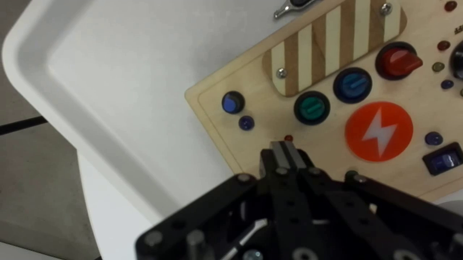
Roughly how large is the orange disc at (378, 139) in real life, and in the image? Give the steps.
True size ≈ 3.9 cm
Endpoints: (378, 101), (378, 161)
Apparent size = 161 − 101 = 60 px
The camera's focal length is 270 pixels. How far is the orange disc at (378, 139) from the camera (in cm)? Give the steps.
Depth = focal length × true size ÷ apparent size = 270 × 3.9 ÷ 60 = 17.6 cm
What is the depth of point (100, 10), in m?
0.212
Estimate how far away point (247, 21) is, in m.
0.196
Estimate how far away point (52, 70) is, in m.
0.230
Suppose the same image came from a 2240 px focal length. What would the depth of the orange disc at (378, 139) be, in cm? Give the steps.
Depth = focal length × true size ÷ apparent size = 2240 × 3.9 ÷ 60 = 145.6 cm
